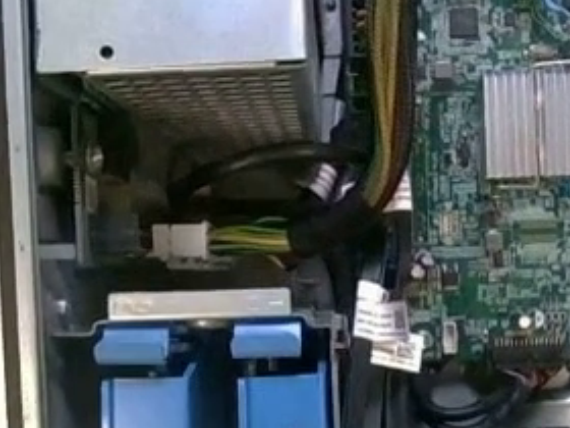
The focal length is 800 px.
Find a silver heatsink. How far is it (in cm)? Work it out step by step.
Pixel: (542, 127)
Edges: (537, 66), (543, 176)
Size in pixels = √((543 - 537)² + (176 - 66)²) = 110 px
Physical size ≈ 4.4 cm
Depth = focal length × physical size / size in pixels = 800 × 4.4 / 110 = 32.0 cm
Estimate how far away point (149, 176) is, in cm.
24.9
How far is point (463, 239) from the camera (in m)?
0.33
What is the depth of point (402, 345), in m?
0.28
